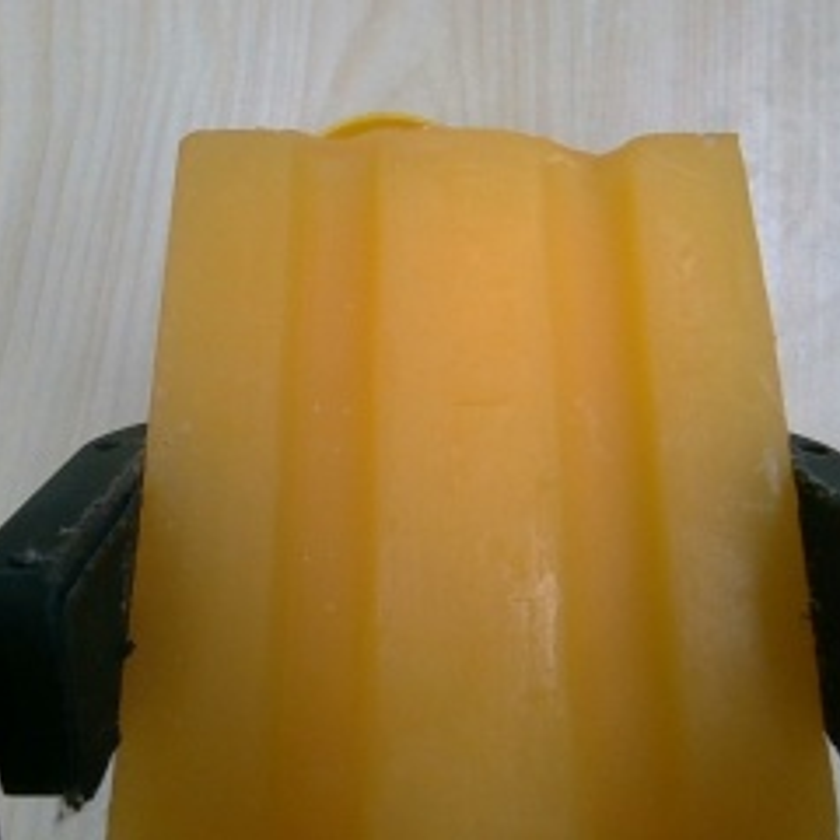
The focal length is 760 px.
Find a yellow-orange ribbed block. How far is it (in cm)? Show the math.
Location: (463, 435)
Opposite edges: (145, 479), (792, 479)
Size in pixels = 792 - 145 = 647 px
True size ≈ 6.6 cm
Depth = focal length · true size / size in pixels = 760 · 6.6 / 647 = 7.8 cm
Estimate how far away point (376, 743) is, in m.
0.071
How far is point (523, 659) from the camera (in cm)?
7.3
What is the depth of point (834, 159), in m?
0.202
